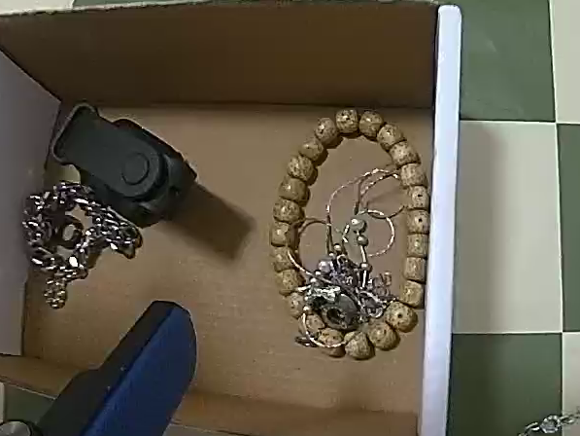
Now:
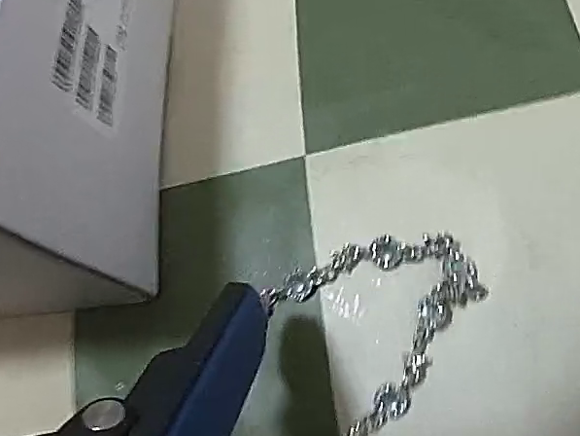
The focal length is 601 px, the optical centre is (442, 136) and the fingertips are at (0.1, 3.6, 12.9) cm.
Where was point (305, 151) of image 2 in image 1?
[562, 329]
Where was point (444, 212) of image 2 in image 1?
out of view
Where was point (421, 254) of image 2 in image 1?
out of view
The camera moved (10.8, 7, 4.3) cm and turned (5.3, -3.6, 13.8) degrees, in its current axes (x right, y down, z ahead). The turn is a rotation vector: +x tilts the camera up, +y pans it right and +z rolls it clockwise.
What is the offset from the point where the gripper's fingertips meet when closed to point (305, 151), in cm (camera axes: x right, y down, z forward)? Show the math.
In image 1: (562, 329)
Lens distortion: small
Without the rotation = (562, 329) rotated by (-5.3, 3.6, -13.8) degrees = (658, 355)
Disparity in x = 658 - 305 = 353 px
Pixels from centre = 658 - 442 = 216 px
Depth = (focal length × move right - pixels from centre × move ahead) / disparity = (601 × 10.8 - 216 × 4.3) / 353 = (6490.8 - 928.8) / 353 = 5562 / 353 = 15.8 cm
Right of the camera = (x - centre x) × depth / focal length = (305 - 442) × 15.8 / 601 = -3.6 cm
Down from the camera = (y - centre y) × depth / focal length = (151 - 136) × 15.8 / 601 = 0.4 cm
Offset = (right, down, depth) - fingertips = (-3.6, 0.4, 15.8) - (0.1, 3.6, 12.9) = (-3.7, -3.2, 2.9) cm
Between the fingers? no
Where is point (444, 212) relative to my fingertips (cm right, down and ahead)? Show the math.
In image 1: out of view, so can't triangulate
Depth ≈ 13.9 cm
Right of the camera = (x - centre x) × depth / focal length = (444 - 442) × 13.9 / 601 = 0.0 cm
Down from the camera = (y - centre y) × depth / focal length = (212 - 136) × 13.9 / 601 = 1.8 cm
Offset = (right, down, depth) - fingertips = (0.0, 1.8, 13.9) - (0.1, 3.6, 12.9) = (-0.1, -1.8, 1.0) cm
Between the fingers? maybe
